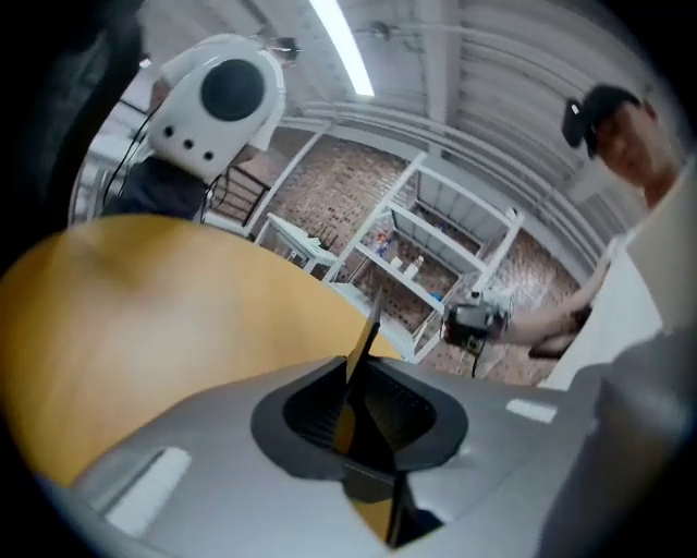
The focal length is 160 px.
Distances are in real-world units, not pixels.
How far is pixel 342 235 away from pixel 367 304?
3.855ft

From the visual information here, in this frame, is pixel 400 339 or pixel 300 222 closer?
pixel 400 339

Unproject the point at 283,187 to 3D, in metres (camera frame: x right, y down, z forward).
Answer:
(-1.445, -1.948, 3.157)

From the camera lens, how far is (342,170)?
2652 mm

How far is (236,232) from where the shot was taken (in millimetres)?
3069

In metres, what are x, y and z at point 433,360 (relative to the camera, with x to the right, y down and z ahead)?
(1.014, 1.003, 1.759)

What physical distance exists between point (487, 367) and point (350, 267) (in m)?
2.201

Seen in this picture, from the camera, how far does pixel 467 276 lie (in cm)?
161.0

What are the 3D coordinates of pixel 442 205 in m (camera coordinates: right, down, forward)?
(1.071, -0.846, 1.681)

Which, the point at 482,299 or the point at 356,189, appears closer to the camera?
the point at 482,299

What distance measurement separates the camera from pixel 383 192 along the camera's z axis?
2.309 m

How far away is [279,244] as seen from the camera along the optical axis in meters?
3.025

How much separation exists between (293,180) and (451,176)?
9.763ft

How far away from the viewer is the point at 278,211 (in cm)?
309.8

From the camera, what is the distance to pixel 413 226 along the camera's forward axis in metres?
1.560

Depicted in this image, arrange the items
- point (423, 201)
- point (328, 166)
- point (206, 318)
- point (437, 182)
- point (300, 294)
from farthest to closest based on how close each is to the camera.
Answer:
point (328, 166) → point (423, 201) → point (437, 182) → point (300, 294) → point (206, 318)

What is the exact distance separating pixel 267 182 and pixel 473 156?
3.967 m

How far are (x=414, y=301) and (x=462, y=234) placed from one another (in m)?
1.063

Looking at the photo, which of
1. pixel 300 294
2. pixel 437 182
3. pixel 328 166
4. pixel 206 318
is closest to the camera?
pixel 206 318

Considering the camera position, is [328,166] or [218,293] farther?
[328,166]

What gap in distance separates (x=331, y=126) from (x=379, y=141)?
1403 mm

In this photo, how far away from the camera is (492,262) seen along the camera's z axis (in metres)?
1.056

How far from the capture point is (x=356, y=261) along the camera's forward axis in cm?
227.6
